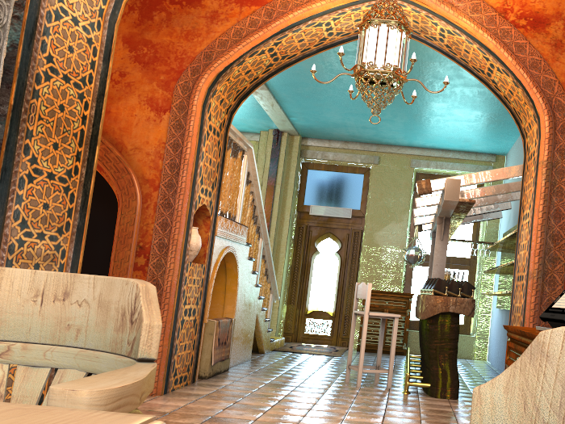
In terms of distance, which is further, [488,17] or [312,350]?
[312,350]

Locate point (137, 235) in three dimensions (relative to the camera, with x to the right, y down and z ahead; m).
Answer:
(-1.43, 0.24, 7.43)

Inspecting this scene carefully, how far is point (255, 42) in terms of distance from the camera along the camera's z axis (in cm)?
744

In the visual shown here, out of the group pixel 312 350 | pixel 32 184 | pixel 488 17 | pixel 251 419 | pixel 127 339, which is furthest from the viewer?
pixel 312 350

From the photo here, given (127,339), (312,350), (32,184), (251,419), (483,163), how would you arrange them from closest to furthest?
1. (127,339)
2. (32,184)
3. (251,419)
4. (312,350)
5. (483,163)

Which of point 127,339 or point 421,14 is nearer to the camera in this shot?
point 127,339

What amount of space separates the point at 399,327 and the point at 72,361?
12695 millimetres

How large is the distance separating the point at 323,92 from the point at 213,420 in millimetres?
6813

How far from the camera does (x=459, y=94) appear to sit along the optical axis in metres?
10.6

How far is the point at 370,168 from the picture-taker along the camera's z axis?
15026 mm

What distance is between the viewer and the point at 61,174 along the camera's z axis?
16.1 feet

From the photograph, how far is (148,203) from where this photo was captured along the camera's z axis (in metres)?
7.46

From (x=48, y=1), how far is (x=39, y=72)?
440mm

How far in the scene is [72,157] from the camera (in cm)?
503

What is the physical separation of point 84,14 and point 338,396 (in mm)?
4812

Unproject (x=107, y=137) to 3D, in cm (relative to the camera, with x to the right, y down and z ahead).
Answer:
(-177, -76, 763)

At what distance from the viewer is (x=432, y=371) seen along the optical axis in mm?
8273

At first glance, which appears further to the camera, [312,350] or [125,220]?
[312,350]

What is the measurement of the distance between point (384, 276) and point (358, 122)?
3.46m

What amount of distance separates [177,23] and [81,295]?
641 cm

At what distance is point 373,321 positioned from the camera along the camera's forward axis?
1399cm

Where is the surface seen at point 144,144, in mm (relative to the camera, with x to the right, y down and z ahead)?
(-1397, -697, 7551)

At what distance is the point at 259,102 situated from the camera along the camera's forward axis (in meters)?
12.6
